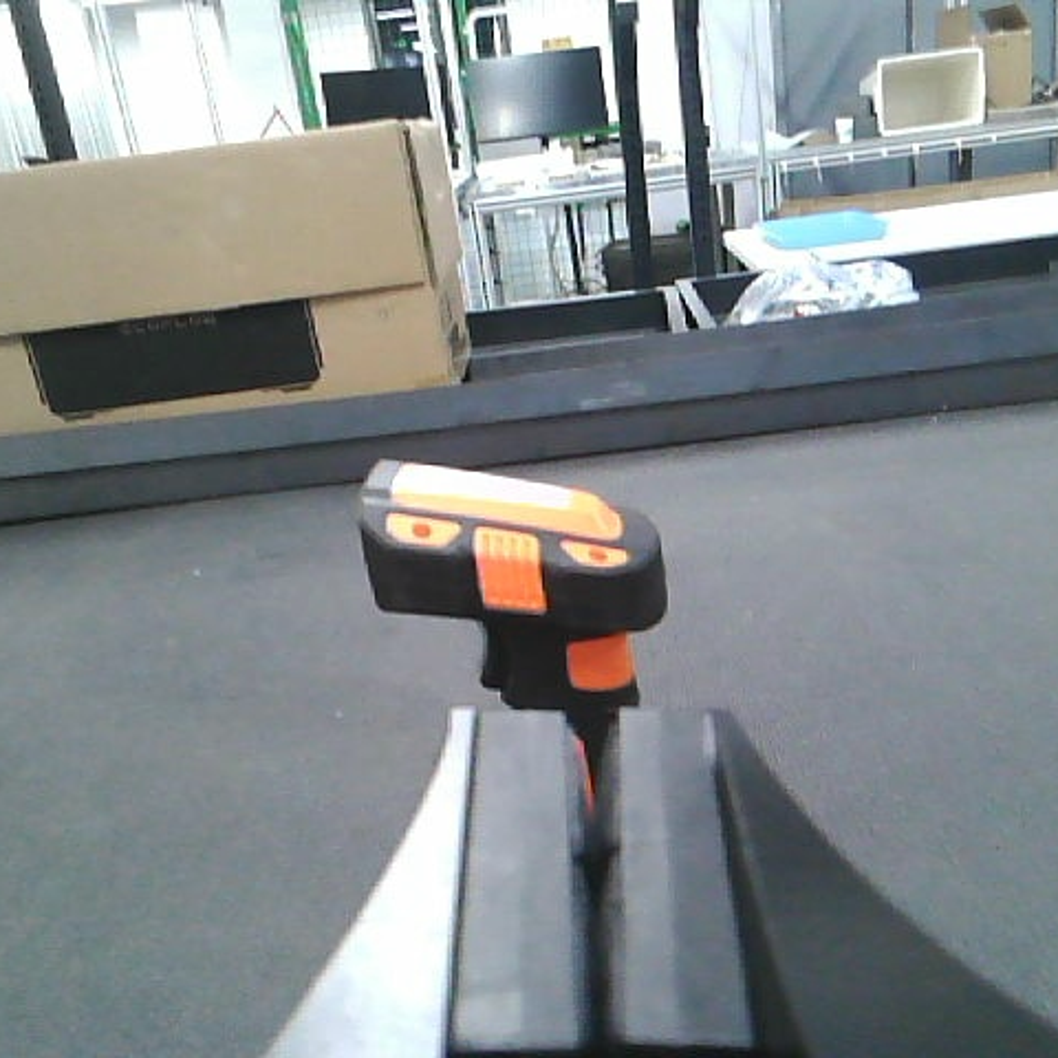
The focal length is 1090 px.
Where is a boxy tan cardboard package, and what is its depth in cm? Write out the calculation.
Location: (157, 276)
Endpoints: (155, 156), (188, 414)
Apparent span = sqrt((188 - 155)^2 + (414 - 156)^2) = 260 px
Actual span ≈ 22.0 cm
Distance = focal length * actual span / apparent span = 1090 * 22.0 / 260 = 92.2 cm
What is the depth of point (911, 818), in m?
0.46
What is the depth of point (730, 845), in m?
0.09
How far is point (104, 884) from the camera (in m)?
0.48
